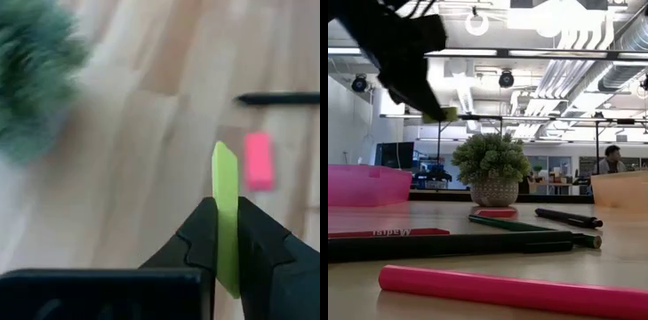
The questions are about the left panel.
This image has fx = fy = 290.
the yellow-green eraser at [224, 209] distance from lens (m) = 0.092
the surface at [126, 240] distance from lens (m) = 0.237
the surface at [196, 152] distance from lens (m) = 0.256
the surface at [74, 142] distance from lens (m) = 0.276
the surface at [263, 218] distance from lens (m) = 0.083
